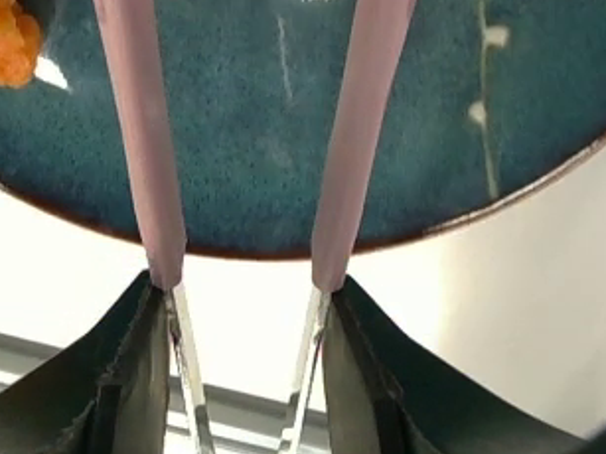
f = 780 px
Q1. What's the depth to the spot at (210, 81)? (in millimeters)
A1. roughly 203 millimeters

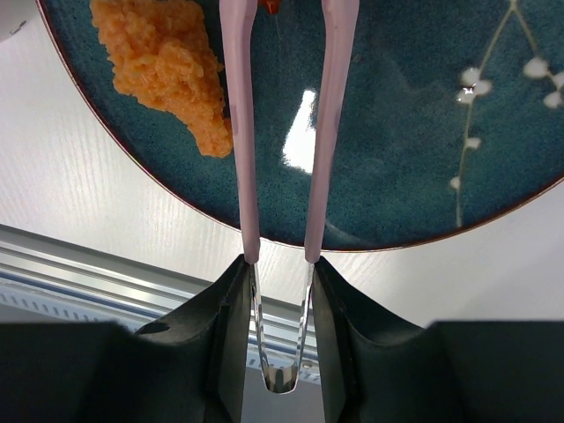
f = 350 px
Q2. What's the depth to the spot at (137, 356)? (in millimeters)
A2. roughly 40 millimeters

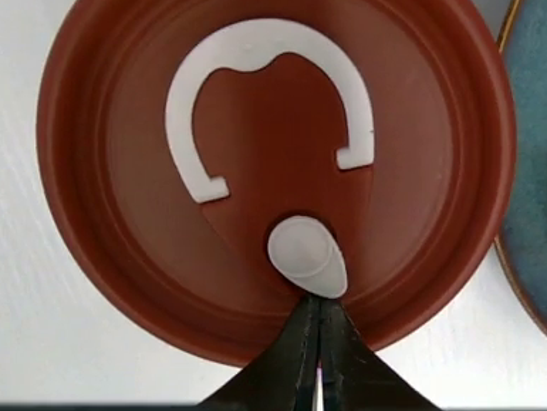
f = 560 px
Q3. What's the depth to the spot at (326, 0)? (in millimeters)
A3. roughly 134 millimeters

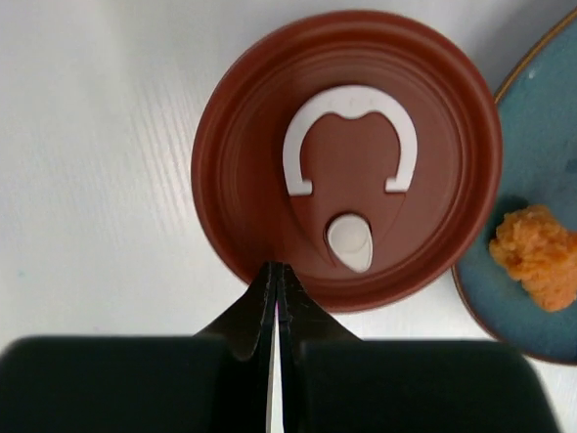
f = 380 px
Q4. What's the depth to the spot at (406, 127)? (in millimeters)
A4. roughly 128 millimeters

